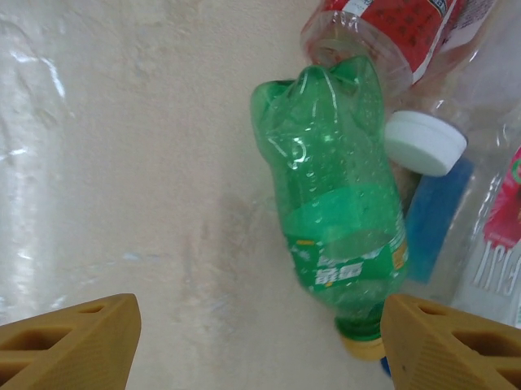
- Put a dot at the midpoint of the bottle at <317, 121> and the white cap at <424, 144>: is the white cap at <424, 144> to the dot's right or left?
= right
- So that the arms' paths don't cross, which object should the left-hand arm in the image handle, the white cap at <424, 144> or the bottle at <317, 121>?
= the bottle
